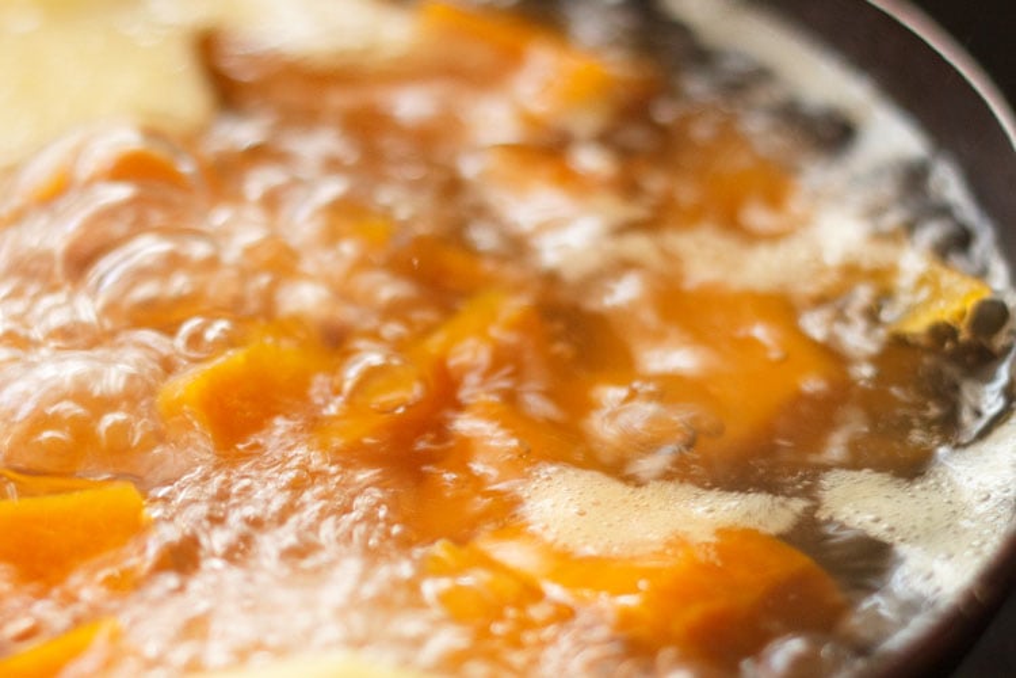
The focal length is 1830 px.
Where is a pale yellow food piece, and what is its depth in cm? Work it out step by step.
Pixel: (938, 298)
Endpoints: (890, 327), (980, 280)
Size in pixels = sqrt((980 - 890)^2 + (327 - 280)^2) = 102 px
Real size: about 1.6 cm
Distance from the camera = focal length * real size / size in pixels = 1830 * 1.6 / 102 = 28.7 cm
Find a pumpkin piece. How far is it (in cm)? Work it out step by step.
Pixel: (688, 590)
Endpoints: (474, 544), (843, 609)
Size in pixels = sqrt((843 - 474)^2 + (609 - 544)^2) = 375 px
Real size: about 5.2 cm
Distance from the camera = focal length * real size / size in pixels = 1830 * 5.2 / 375 = 25.4 cm
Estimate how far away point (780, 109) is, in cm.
34.3
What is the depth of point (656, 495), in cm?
26.9
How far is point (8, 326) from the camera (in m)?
0.29
